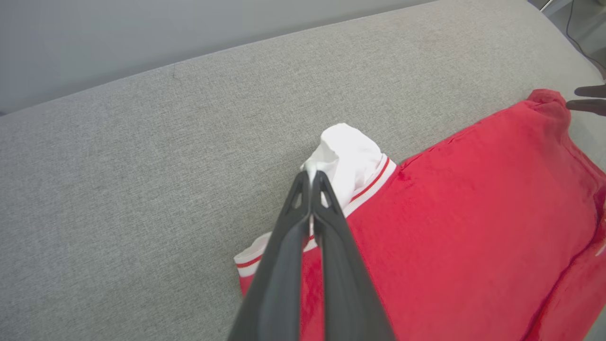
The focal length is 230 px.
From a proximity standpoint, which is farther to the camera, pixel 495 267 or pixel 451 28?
pixel 451 28

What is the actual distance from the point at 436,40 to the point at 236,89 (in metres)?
0.290

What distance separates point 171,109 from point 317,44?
0.618 ft

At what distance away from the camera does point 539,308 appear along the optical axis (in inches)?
8.52

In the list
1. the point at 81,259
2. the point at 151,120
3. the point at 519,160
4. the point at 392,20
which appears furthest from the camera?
the point at 392,20

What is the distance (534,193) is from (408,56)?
0.724 ft

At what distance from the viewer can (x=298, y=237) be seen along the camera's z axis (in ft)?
0.242

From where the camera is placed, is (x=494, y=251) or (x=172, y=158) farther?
(x=494, y=251)

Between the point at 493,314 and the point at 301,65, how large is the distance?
0.318m

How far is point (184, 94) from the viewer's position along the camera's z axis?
9.17 inches

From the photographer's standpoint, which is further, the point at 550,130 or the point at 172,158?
the point at 550,130

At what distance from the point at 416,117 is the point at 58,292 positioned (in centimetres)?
35.5

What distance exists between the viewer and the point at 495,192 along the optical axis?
0.244 m

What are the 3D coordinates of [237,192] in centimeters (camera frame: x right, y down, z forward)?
(-5.6, 2.7, 19.9)

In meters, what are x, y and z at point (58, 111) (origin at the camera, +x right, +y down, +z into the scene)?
(-0.236, -0.048, 0.212)

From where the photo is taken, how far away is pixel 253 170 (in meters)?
0.209

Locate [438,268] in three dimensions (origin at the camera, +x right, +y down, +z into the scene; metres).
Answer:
(0.122, 0.097, 0.206)

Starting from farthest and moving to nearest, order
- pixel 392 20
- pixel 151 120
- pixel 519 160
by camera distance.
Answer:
pixel 392 20 → pixel 519 160 → pixel 151 120

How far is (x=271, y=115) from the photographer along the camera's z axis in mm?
234

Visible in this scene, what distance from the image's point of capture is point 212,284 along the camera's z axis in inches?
6.83

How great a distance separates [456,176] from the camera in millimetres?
239

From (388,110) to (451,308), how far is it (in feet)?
0.653

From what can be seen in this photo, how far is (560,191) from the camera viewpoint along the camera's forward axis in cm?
26.7
